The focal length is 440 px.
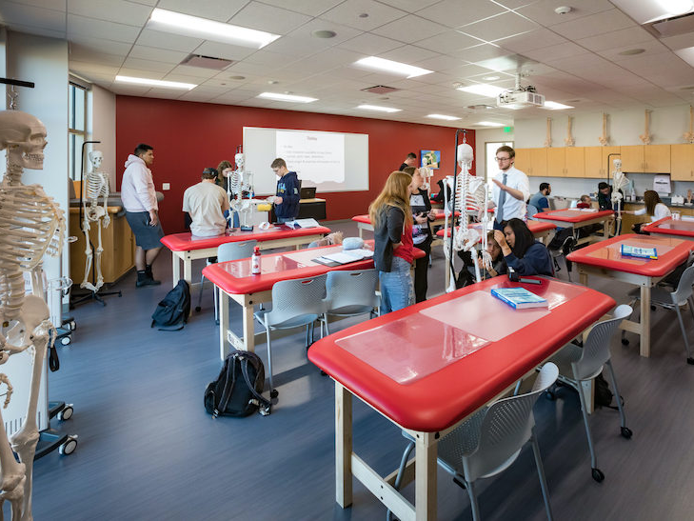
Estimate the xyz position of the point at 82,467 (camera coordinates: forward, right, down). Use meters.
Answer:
(2.15, -1.29, 1.01)

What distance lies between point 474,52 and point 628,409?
3.97m

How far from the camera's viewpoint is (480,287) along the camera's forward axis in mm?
2641

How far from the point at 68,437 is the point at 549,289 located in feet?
9.02

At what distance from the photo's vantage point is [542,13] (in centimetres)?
368

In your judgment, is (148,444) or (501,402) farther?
(148,444)

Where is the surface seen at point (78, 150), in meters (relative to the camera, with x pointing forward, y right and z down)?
(6.51, -3.96, -1.63)

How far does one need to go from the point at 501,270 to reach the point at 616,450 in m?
1.30

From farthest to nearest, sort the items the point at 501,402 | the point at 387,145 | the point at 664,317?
the point at 387,145 > the point at 664,317 > the point at 501,402

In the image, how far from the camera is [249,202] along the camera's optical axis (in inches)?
198

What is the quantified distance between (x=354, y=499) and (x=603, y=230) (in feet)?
25.7

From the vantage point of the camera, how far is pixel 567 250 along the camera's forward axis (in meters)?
6.12

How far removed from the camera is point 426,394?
141cm

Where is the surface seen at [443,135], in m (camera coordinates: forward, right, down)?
(12.99, 2.89, -3.74)

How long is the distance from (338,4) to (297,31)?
0.84 meters

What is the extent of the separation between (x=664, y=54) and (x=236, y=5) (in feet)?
15.4

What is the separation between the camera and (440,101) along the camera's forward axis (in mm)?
8327

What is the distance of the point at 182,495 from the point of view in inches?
76.6

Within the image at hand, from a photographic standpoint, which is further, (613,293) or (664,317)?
(613,293)

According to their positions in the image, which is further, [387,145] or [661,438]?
[387,145]

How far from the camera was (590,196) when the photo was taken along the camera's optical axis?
983 cm

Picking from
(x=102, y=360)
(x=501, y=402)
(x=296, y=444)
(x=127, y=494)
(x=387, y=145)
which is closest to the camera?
(x=501, y=402)

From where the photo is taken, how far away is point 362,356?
1687mm
